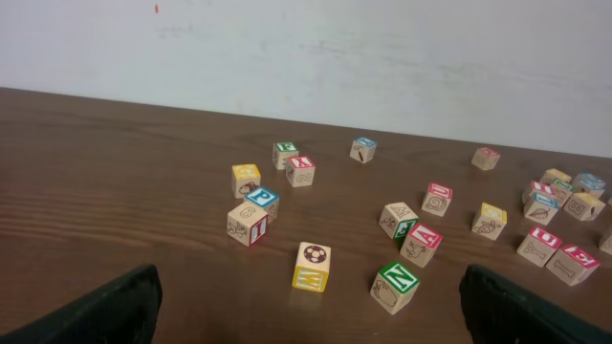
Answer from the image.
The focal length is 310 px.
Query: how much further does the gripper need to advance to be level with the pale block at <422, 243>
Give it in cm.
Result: 19
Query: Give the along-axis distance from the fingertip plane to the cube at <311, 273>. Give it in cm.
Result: 14
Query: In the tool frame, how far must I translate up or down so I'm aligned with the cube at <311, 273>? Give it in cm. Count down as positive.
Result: 13
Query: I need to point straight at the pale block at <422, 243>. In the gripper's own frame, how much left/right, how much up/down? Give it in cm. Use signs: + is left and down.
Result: [-12, 14]
